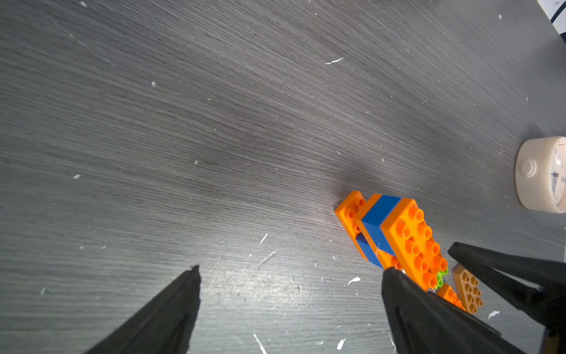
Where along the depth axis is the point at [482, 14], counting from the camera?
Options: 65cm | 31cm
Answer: 31cm
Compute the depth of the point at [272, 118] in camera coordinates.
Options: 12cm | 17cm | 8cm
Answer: 17cm
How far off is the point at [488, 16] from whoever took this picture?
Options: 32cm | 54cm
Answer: 32cm
